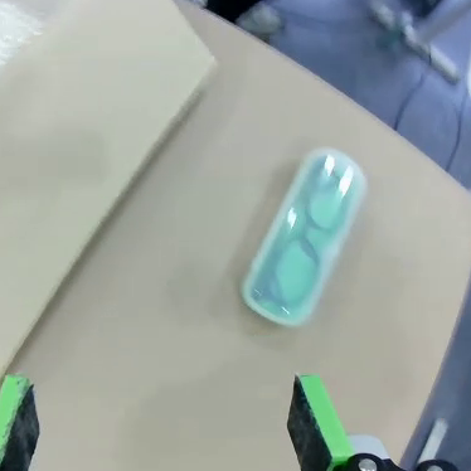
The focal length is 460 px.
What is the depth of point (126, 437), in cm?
34.3
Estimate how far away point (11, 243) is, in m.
0.284
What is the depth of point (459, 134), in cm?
153.1
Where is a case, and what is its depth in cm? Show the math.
Position in the image: (306, 238)
Edge pixels: (273, 220), (339, 252)
Size in pixels = √((339 - 273)² + (252 - 220)²) = 73 px
True size ≈ 6.3 cm
Distance = focal length · true size / size in pixels = 460 · 6.3 / 73 = 39.7 cm
